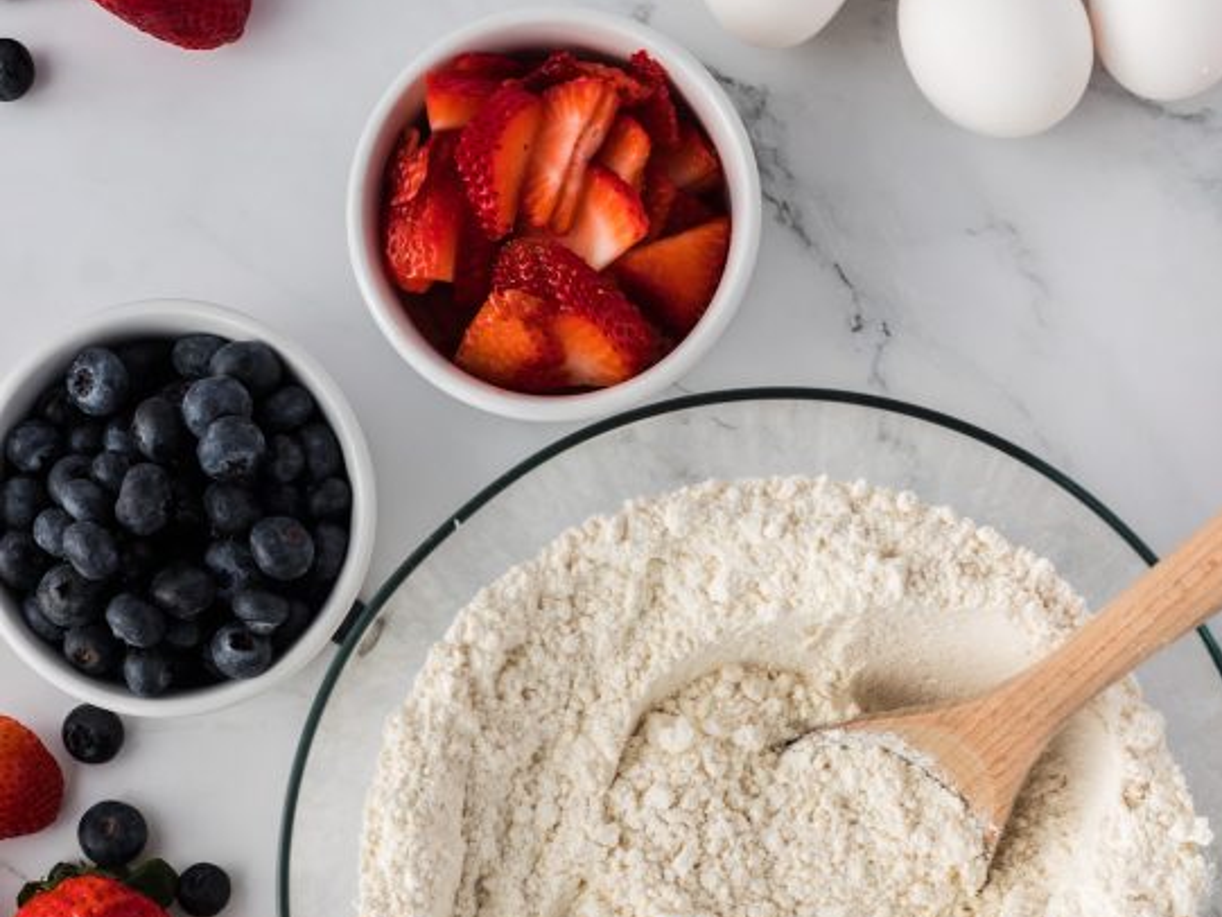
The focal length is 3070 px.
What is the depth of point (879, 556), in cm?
69.6
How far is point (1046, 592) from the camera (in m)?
0.702
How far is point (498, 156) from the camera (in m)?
0.720
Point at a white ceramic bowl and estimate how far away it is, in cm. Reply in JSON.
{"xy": [601, 46], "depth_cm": 73.7}
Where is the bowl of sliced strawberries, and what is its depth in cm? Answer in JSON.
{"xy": [554, 215], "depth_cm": 72.7}
